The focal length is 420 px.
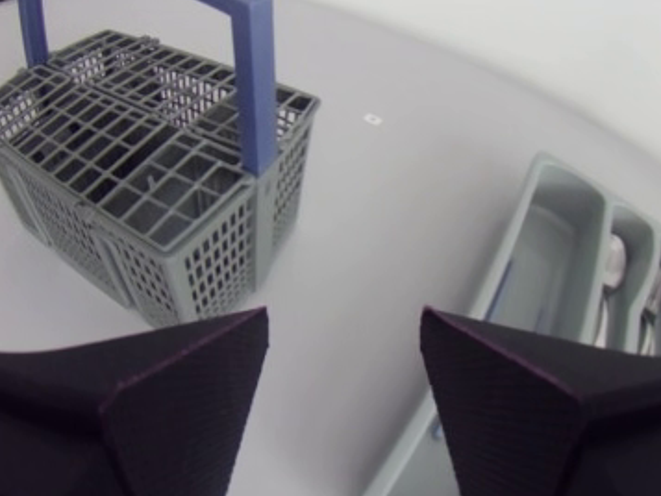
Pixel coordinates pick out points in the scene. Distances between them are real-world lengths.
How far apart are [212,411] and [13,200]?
0.284 m

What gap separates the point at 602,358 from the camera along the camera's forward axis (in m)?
0.064

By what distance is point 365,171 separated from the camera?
399mm

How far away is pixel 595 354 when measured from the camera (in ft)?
0.218

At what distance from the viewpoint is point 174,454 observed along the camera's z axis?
0.069 m

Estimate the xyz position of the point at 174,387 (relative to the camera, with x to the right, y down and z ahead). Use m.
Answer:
(-0.028, 0.026, 0.070)

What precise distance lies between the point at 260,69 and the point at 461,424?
15.4 centimetres

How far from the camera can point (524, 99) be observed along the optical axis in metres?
0.553

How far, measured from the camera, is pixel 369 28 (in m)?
0.616

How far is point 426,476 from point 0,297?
33.7 centimetres

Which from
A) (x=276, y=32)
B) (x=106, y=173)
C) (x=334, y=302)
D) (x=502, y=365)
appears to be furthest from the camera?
(x=276, y=32)

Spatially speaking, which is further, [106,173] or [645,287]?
[645,287]

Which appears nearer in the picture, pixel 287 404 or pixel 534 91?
pixel 287 404

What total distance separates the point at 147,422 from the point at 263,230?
197 millimetres

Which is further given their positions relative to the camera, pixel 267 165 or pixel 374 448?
pixel 374 448

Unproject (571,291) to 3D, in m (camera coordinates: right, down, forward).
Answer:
(0.202, 0.041, 0.315)

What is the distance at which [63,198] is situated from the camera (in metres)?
0.188

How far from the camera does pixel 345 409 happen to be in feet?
0.852

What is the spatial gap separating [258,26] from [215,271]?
0.429 ft

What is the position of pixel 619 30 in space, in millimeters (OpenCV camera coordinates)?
(420, -307, 444)

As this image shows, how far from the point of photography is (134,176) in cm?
19.5

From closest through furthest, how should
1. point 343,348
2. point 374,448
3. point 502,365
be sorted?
1. point 502,365
2. point 374,448
3. point 343,348

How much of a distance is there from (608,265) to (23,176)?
0.470 metres
